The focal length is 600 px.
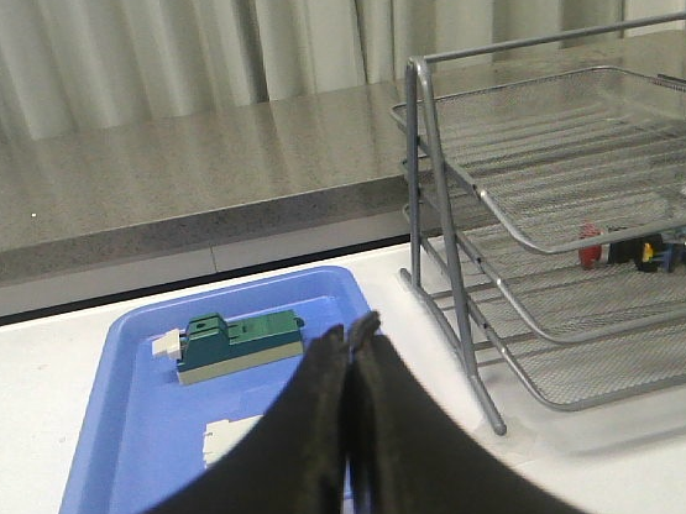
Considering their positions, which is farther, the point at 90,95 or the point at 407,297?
the point at 90,95

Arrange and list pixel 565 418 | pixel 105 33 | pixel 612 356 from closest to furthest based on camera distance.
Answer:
pixel 565 418 < pixel 612 356 < pixel 105 33

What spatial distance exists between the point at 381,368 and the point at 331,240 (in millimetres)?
678

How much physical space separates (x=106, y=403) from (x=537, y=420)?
36.0 centimetres

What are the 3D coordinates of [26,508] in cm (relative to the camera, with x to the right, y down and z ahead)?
(-24.1, 19.2, 47.5)

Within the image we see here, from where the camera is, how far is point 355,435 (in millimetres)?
104

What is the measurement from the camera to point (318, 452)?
0.077 meters

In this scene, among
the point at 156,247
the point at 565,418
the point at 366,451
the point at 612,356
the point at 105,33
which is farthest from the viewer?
the point at 105,33

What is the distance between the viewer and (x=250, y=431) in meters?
0.083

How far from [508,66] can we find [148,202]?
76.6 cm

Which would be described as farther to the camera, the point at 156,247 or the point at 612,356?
the point at 156,247

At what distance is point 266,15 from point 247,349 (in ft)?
2.746

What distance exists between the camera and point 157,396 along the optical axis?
0.570 metres

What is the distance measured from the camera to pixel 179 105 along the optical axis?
123.4 cm

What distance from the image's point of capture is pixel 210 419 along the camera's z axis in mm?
529

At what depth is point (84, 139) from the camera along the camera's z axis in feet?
3.872

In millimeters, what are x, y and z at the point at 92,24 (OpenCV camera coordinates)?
(-472, -438, 1138)

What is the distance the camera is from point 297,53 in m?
1.254

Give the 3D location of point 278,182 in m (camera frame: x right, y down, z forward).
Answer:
(-0.084, -0.098, 0.789)

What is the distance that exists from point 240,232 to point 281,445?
2.229 feet

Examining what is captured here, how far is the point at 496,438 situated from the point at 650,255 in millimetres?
254

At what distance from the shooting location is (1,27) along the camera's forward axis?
43.89 inches

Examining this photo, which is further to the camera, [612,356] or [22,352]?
[22,352]
